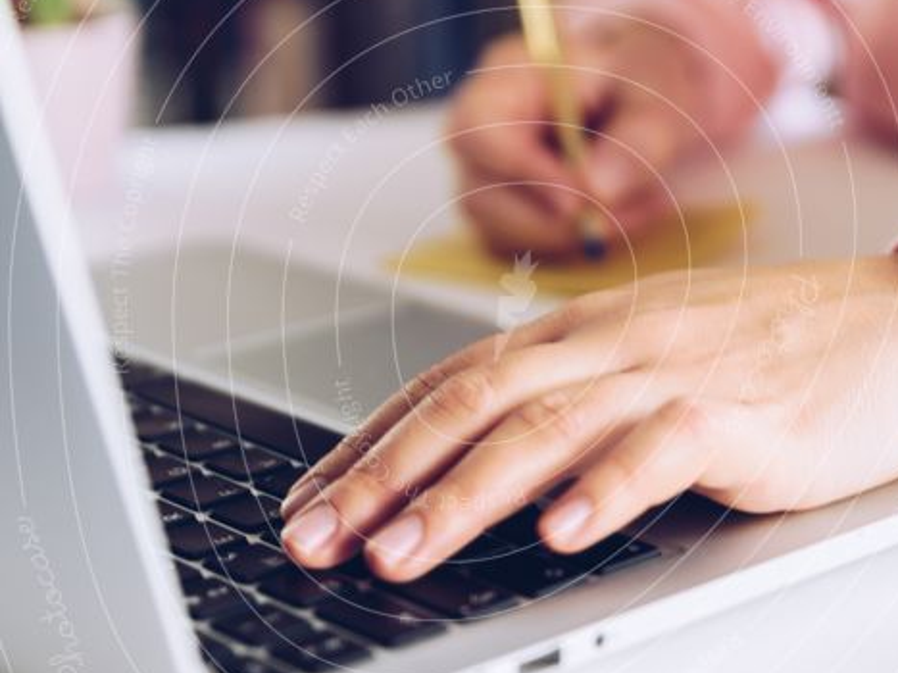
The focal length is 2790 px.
Q: Could you check which is nearer to the camera, the white plant pot or the spot at 573,377?
A: spot at 573,377
Q: Could you check which is nearer to the camera, the spot at 643,45 or the yellow notepad?
A: yellow notepad
Q: Could you check which is nearer to the camera, the spot at 579,89 or the spot at 597,598?
A: spot at 597,598
